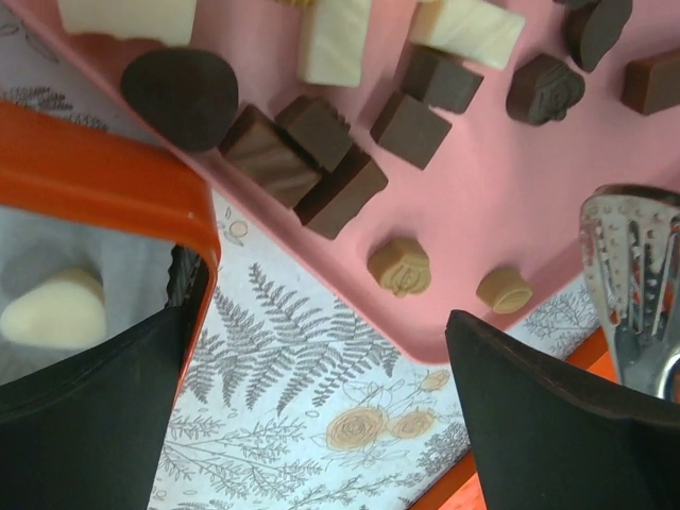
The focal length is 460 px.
Should the camera swing left or right to carry the pink tray located at (487,207) away from the centre of the view?
left
Which vertical edge of the picture, left or right, is nearest to the pink tray located at (487,207)?
right
